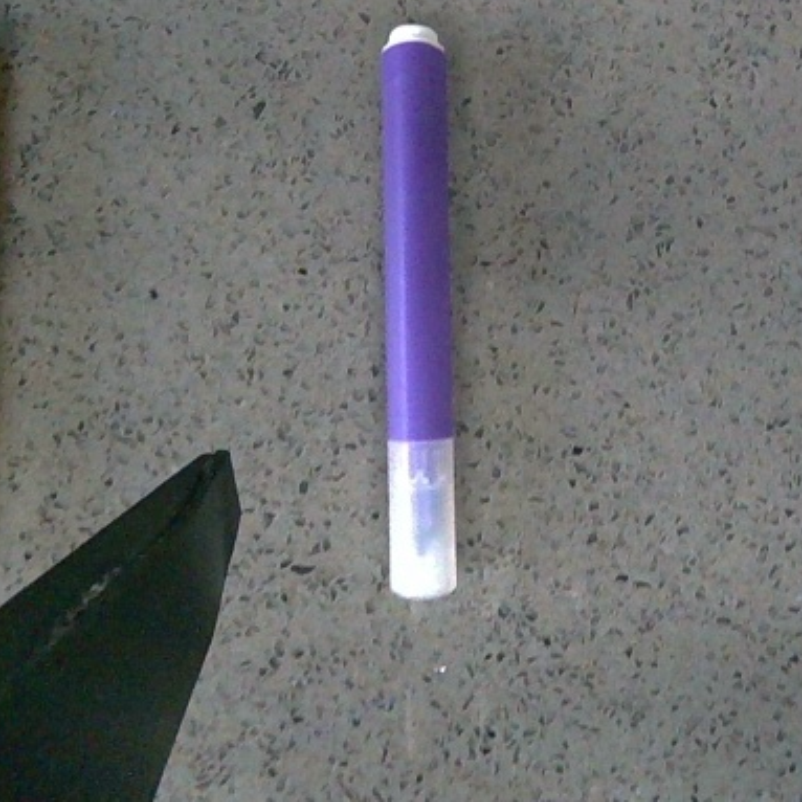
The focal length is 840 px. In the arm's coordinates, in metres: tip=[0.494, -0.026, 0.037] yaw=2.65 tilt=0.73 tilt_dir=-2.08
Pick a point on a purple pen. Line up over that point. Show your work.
Purple pen: pixel (417, 269)
Spot straight below the gripper: (512, 486)
Offset right in the image ≈ -0.024 m
Offset up in the image ≈ 0.049 m
Image right, in the arm's axes = (cos(yaw), sin(yaw)) = (cos(2.65), sin(2.65)) = (-0.882, 0.472)
Image up, in the arm's axes = (-sin(yaw), cos(yaw)) = (-0.472, -0.882)
Move = offset right × image right + offset up × image up = -0.024 × (-0.882, 0.472) + 0.049 × (-0.472, -0.882) = (-0.002, -0.055) m
Goal = tip + move = (0.494, -0.026) + (-0.002, -0.055) = (0.492, -0.081) m
Distance to move = √((-0.002)² + (-0.055)²) = 0.055 m
Lined up already (within 0.02 m)? 0.055 ≥ 0.02, so no
